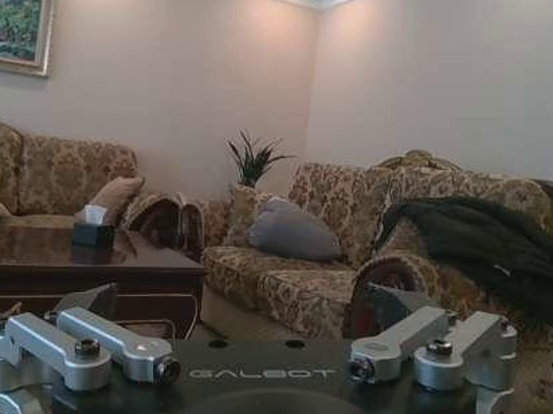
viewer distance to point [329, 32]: 462.5 cm
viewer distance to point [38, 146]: 333.8 cm
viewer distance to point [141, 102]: 395.9 cm
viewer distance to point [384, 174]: 274.9 cm
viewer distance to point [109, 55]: 379.0 cm
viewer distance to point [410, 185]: 253.5 cm
